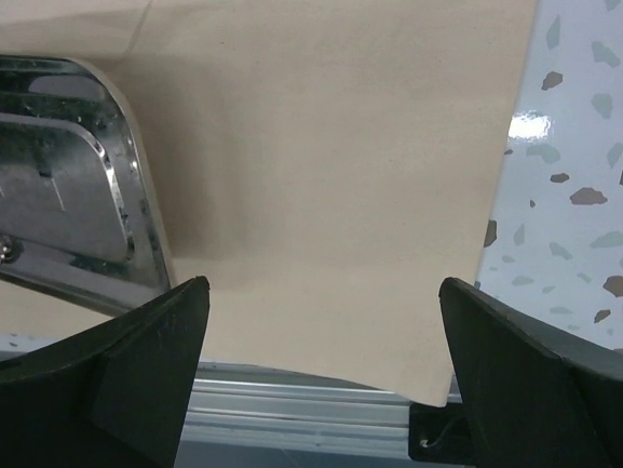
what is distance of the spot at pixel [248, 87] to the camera I'd say 25.0 cm.
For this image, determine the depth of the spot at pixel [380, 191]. 26.8 cm from the camera.
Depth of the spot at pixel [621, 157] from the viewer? The depth is 23.5 cm.
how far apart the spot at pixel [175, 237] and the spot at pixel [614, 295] I get 30.9 cm.
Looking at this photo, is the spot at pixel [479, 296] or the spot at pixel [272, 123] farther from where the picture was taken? I think the spot at pixel [272, 123].
